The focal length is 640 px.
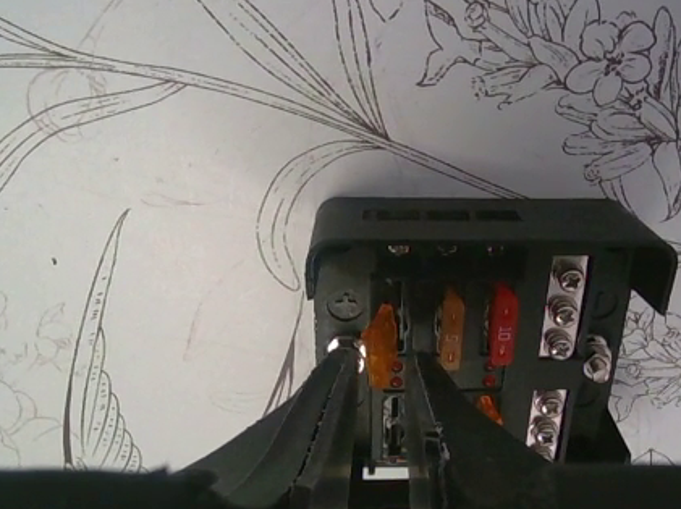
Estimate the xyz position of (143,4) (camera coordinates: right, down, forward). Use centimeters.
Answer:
(-4.7, -5.9, 15.7)

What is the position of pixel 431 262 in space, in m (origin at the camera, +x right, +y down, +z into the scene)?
(0.022, 0.002, 0.152)

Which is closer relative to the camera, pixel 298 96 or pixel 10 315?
pixel 298 96

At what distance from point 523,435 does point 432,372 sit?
6.2 centimetres

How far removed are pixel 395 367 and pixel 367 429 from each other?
0.02 m

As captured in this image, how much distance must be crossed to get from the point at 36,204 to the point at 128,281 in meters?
0.03

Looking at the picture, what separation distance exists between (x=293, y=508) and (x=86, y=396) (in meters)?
0.16

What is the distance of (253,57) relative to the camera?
0.530 ft

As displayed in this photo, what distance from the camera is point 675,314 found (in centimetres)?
18.7

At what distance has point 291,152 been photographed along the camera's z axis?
0.560 feet

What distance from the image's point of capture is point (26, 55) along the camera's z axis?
0.16 metres

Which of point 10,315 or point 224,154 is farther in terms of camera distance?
point 10,315

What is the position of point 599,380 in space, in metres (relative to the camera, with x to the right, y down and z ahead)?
(0.067, 0.032, 0.157)

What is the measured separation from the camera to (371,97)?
0.539ft

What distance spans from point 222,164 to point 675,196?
4.93 inches

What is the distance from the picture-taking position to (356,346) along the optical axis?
0.16 meters

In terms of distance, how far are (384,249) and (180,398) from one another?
9.2 centimetres

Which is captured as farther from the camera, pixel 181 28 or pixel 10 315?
pixel 10 315

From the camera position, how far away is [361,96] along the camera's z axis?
6.47 inches

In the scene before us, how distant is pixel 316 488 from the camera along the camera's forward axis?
0.233 feet

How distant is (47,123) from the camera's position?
0.556ft
